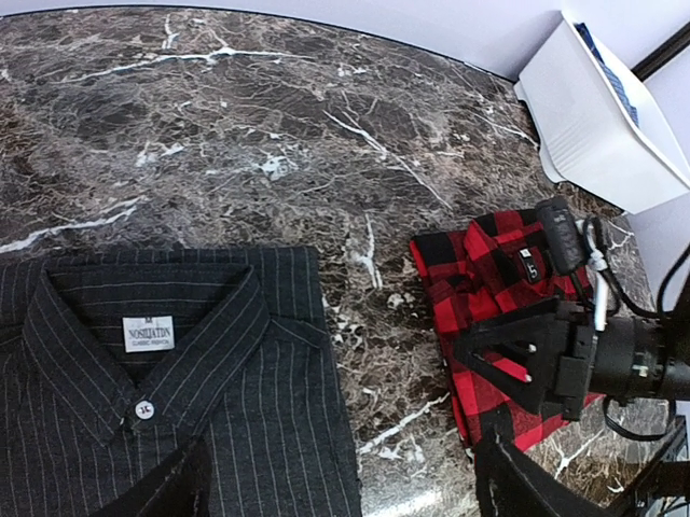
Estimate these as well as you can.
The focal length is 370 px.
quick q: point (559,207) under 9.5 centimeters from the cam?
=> no
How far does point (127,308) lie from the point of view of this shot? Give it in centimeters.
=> 20.8 centimeters
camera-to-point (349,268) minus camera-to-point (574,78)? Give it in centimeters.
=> -10.4 centimeters
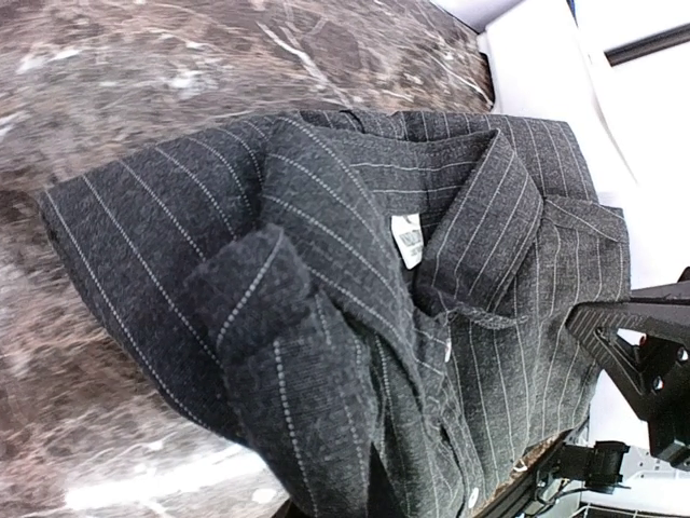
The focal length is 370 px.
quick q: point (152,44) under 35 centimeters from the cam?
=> yes
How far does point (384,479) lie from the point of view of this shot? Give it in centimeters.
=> 7.0 centimeters
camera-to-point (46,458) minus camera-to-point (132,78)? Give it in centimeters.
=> -5.5 centimeters
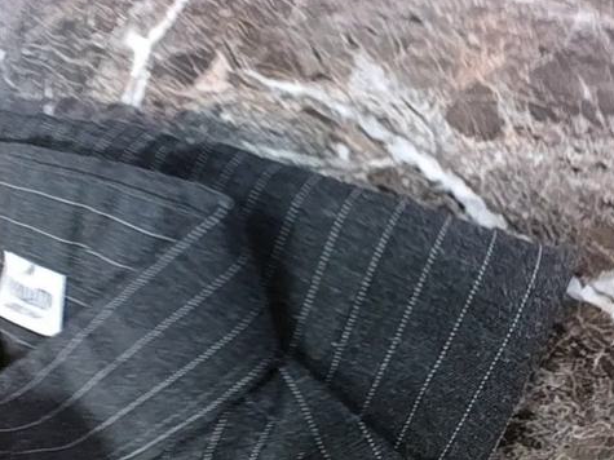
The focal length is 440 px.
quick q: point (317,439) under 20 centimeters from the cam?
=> yes
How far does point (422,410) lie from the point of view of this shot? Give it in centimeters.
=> 10.0 centimeters
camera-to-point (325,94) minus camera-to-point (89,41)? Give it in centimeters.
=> -4.0 centimeters
